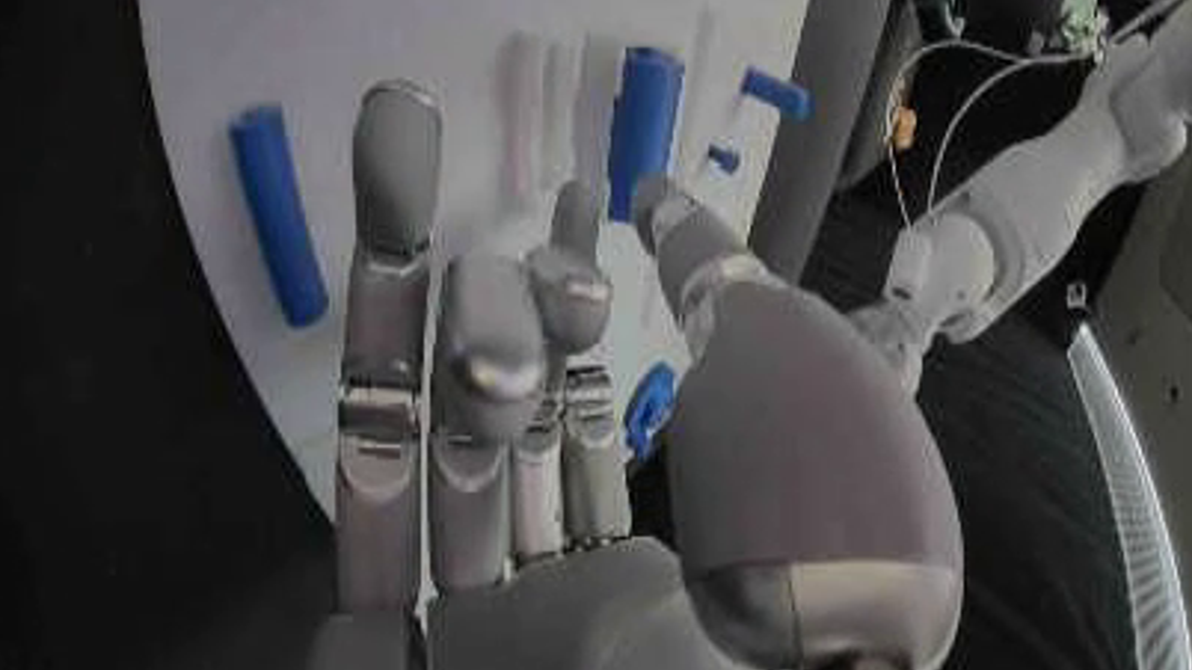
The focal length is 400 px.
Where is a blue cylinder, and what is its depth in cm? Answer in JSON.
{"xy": [644, 114], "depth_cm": 15.1}
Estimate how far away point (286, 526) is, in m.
0.129
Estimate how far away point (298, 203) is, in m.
0.083
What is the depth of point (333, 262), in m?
0.110
